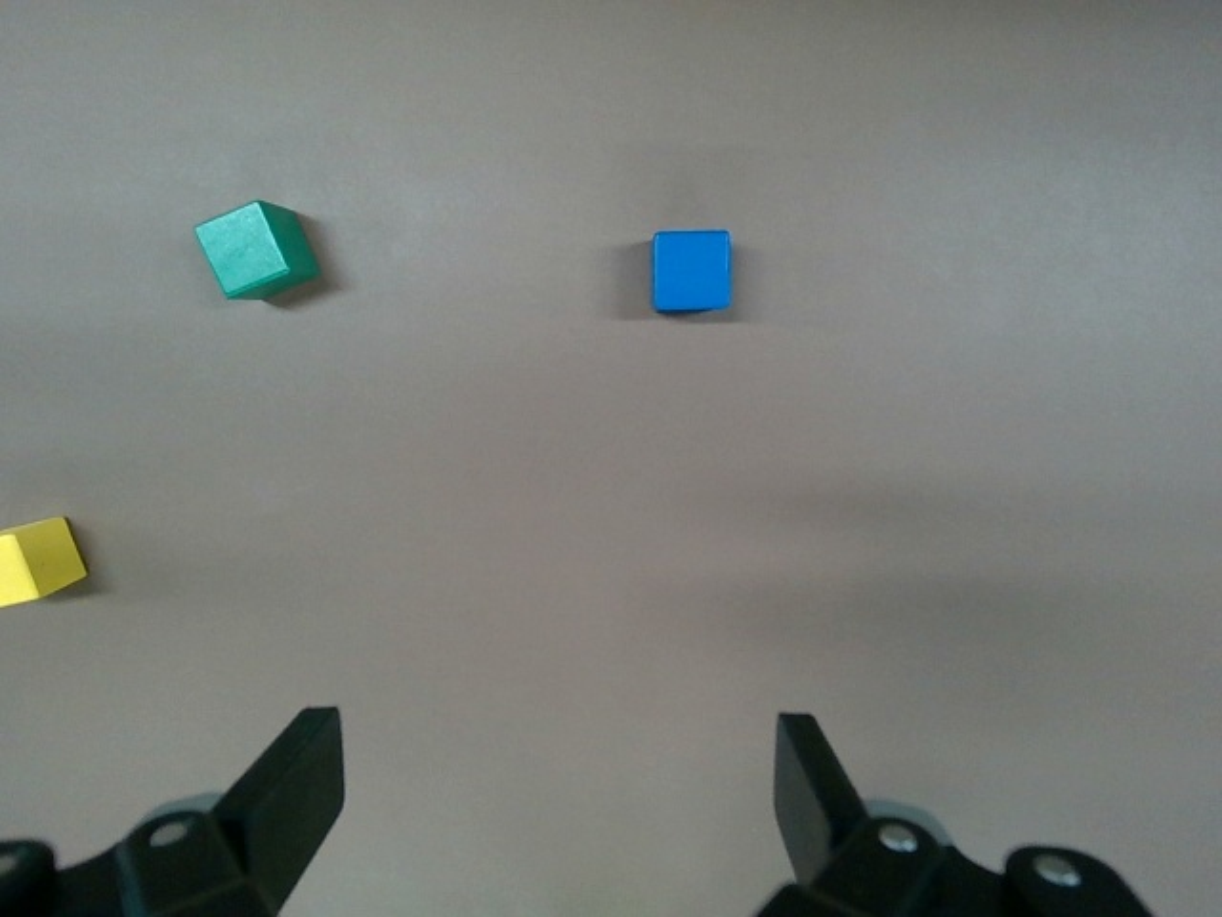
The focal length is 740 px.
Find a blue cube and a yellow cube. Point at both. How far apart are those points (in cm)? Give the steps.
Blue cube: at (690, 268), depth ~ 48.0 cm
Yellow cube: at (37, 564), depth ~ 52.9 cm
Gap across the image ~ 50.8 cm
Depth gap = 52.9 - 48.0 = 4.9 cm
Total distance = sqrt(gap across the image**2 + depth gap**2) = sqrt(50.8**2 + 4.9**2) = 51.0 cm
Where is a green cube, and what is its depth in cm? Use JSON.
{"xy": [252, 253], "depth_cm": 47.6}
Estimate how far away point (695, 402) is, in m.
0.54
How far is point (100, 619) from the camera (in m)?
0.58
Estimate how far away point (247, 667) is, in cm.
58.9
